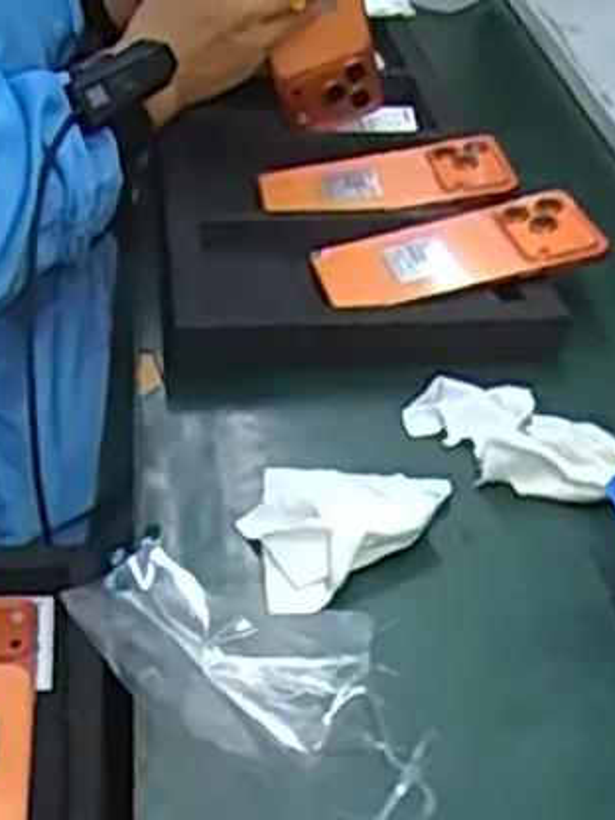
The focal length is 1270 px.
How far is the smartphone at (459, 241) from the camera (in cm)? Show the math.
Edge pixels: (321, 291), (591, 219)
True span across the line of sight ≈ 16.9 cm
Span in pixels = sqrt((591 - 321)^2 + (291 - 219)^2) = 279 px
Distance = focal length * true span / span in pixels = 1270 * 16.9 / 279 = 76.9 cm
